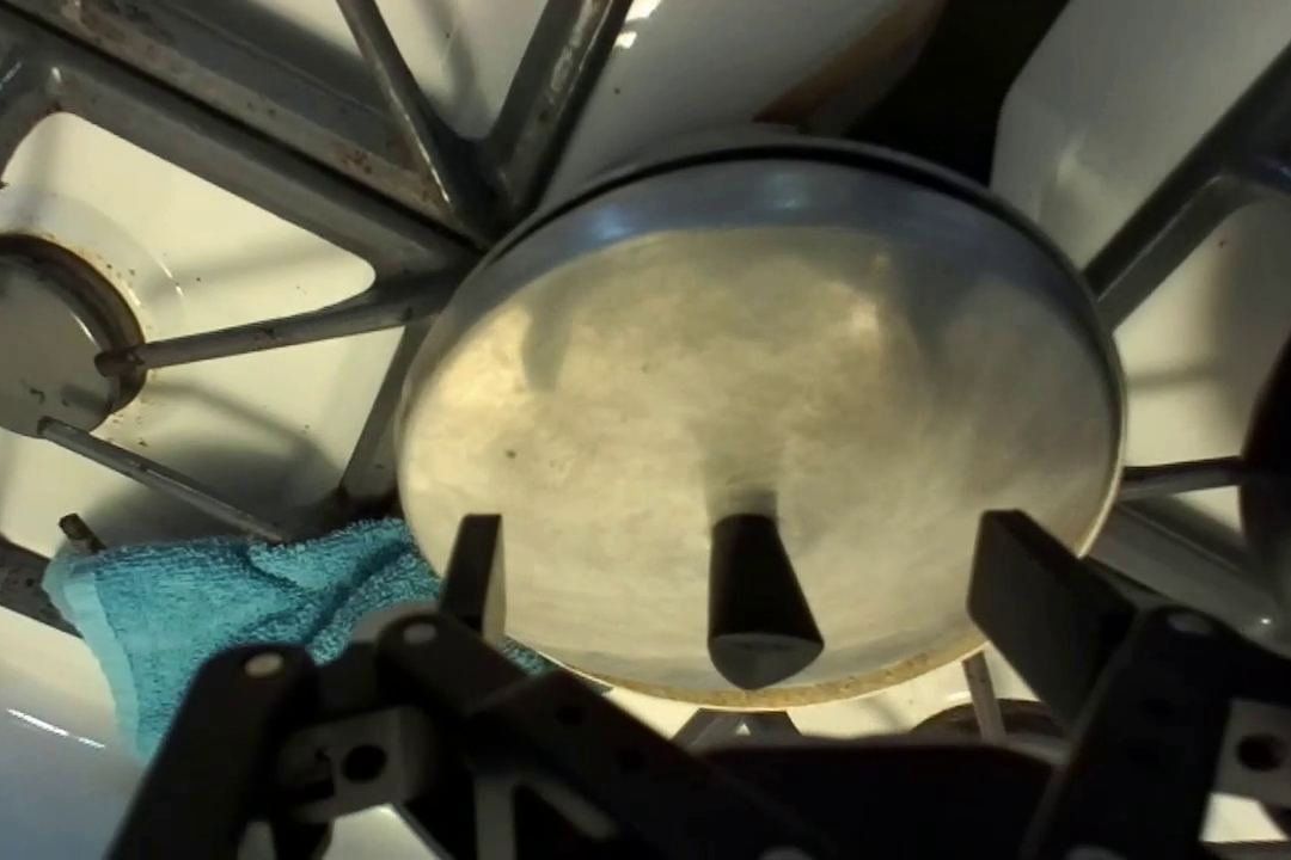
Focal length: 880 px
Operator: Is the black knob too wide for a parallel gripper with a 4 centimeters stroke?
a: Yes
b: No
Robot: b
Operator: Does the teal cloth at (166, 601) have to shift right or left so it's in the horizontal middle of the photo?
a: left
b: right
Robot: b
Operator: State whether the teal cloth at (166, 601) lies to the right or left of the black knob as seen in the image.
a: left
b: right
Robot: a
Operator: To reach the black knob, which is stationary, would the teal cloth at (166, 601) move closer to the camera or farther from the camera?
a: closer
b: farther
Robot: a
